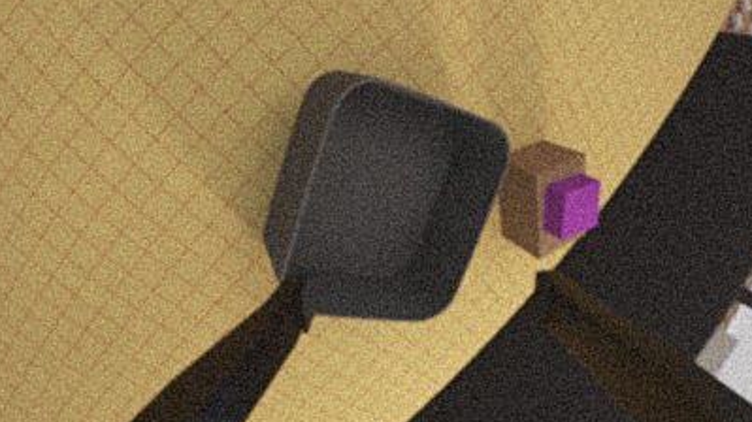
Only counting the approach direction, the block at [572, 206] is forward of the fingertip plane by 0.161 meters.
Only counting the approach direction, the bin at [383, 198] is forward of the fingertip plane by 0.177 meters.
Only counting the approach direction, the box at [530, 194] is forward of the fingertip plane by 0.183 meters.
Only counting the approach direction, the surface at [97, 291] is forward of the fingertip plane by 0.091 meters.
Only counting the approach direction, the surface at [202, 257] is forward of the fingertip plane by 0.125 meters.
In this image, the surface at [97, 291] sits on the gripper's left.
